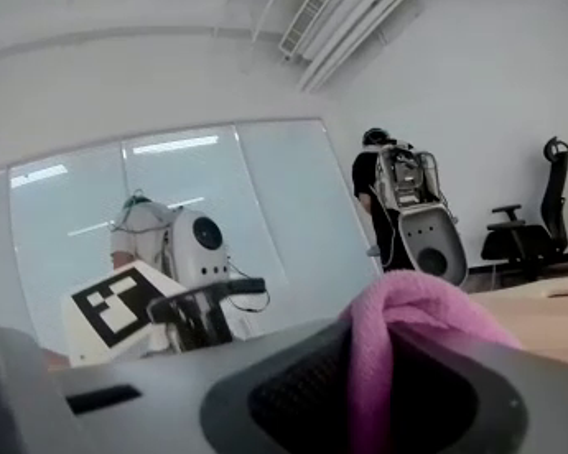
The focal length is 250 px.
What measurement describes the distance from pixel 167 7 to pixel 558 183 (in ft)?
11.609

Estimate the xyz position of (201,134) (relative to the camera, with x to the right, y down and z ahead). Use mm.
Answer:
(-826, -866, 2387)

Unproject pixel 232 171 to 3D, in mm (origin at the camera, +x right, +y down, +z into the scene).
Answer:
(-501, -517, 2443)

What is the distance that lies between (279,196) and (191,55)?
1.806 metres

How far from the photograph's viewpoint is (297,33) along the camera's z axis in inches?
80.10

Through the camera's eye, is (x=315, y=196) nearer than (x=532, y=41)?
No

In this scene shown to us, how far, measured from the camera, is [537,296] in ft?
1.041

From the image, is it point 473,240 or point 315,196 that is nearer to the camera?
point 473,240

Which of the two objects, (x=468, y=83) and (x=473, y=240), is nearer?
(x=468, y=83)

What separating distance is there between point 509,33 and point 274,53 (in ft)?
8.376

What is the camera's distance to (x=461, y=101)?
1526mm

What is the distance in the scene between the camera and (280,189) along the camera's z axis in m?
2.561

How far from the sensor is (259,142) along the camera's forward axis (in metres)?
2.559

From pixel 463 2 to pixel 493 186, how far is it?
64.59 inches

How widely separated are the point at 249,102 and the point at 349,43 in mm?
1217

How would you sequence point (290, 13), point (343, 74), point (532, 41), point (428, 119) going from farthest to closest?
point (343, 74) → point (290, 13) → point (428, 119) → point (532, 41)

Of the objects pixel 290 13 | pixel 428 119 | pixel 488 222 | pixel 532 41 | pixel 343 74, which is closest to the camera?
pixel 532 41

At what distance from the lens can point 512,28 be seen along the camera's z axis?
944 mm

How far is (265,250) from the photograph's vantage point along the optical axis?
7.963ft

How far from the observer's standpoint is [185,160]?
2314mm

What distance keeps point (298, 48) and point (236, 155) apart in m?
1.254

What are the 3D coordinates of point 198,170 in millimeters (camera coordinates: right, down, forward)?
(-804, -504, 2344)

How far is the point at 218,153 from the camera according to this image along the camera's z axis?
241.7 cm
